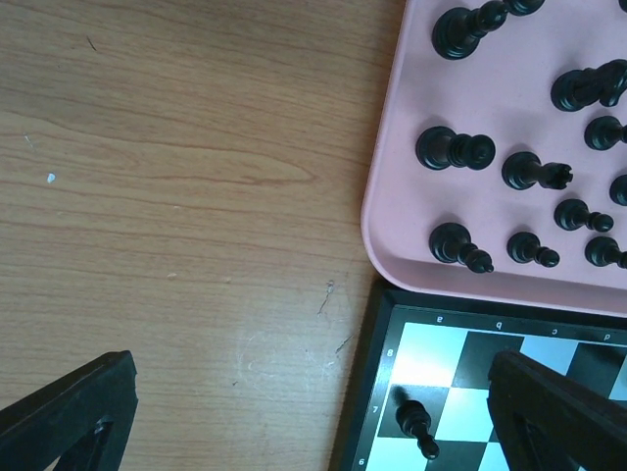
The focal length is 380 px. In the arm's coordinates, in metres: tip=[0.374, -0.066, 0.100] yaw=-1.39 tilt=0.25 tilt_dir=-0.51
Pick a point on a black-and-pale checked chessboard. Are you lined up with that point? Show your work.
Black-and-pale checked chessboard: at (434, 343)
Going straight down, the gripper lands at: (282, 266)
Offset right in the image ~ 0.069 m
Offset up in the image ~ -0.037 m
Image right, in the arm's axes = (cos(yaw), sin(yaw)) = (cos(-1.39), sin(-1.39)) = (0.180, -0.984)
Image up, in the arm's axes = (-sin(yaw), cos(yaw)) = (0.984, 0.180)
Move = offset right * image right + offset up * image up = 0.069 * (0.180, -0.984) + (-0.037) * (0.984, 0.180) = (-0.024, -0.075) m
Goal = tip + move = (0.374, -0.066) + (-0.024, -0.075) = (0.350, -0.141) m
Length of the move = sqrt((-0.024)**2 + (-0.075)**2) = 0.079 m
Lined up (within 0.02 m)? 0.079 >= 0.02, so no
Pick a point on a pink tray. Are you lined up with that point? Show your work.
Pink tray: at (491, 92)
Going straight down, the gripper lands at: (282, 266)
Offset right in the image ~ 0.091 m
Offset up in the image ~ 0.078 m
Image right, in the arm's axes = (cos(yaw), sin(yaw)) = (cos(-1.39), sin(-1.39)) = (0.180, -0.984)
Image up, in the arm's axes = (-sin(yaw), cos(yaw)) = (0.984, 0.180)
Move = offset right * image right + offset up * image up = 0.091 * (0.180, -0.984) + 0.078 * (0.984, 0.180) = (0.093, -0.076) m
Goal = tip + move = (0.374, -0.066) + (0.093, -0.076) = (0.467, -0.142) m
Length of the move = sqrt(0.093**2 + (-0.076)**2) = 0.120 m
Lined up (within 0.02 m)? 0.120 >= 0.02, so no
